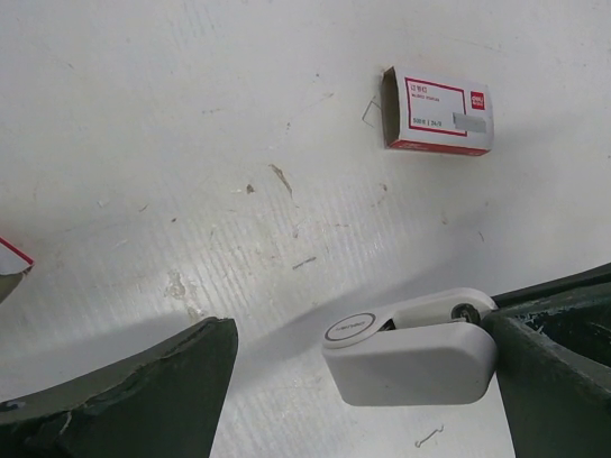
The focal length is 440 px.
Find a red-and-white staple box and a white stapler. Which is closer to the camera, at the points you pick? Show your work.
Red-and-white staple box: at (438, 112), depth ≈ 23.5 cm
White stapler: at (410, 359), depth ≈ 14.4 cm
Compare the depths: 14.4 < 23.5
Closer: white stapler
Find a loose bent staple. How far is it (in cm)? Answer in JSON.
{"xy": [428, 436], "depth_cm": 24.1}
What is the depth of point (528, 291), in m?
0.163
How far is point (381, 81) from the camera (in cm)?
23.4
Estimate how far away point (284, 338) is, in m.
0.202
